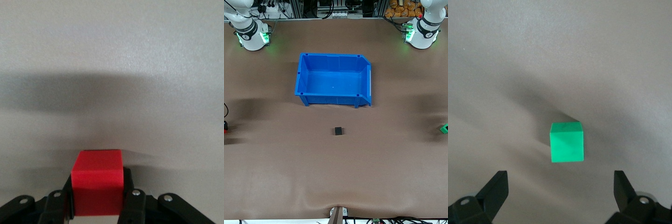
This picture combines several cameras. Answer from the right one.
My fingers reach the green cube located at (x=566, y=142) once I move 5 millimeters right, 33 millimeters up and 17 millimeters forward.
